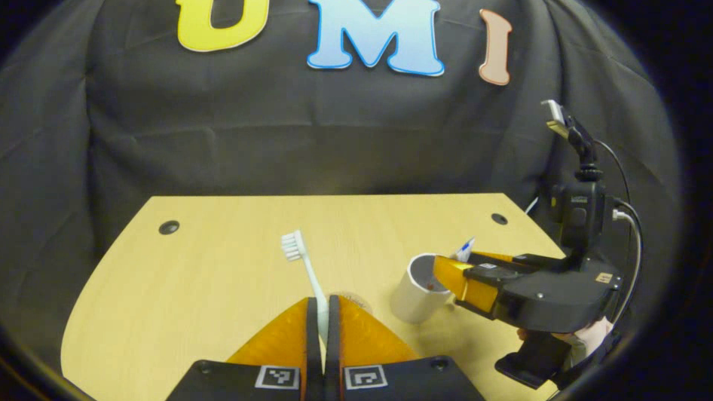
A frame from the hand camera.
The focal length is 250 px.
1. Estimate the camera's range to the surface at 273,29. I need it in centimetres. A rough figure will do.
52 centimetres.
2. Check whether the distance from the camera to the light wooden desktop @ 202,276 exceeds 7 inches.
Yes.
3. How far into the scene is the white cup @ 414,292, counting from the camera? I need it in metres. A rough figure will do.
0.31 metres.
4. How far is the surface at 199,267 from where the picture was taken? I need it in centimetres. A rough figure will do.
38 centimetres.
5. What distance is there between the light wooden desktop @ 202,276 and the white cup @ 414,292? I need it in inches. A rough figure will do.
15 inches.
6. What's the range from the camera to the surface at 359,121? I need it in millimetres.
735 millimetres.
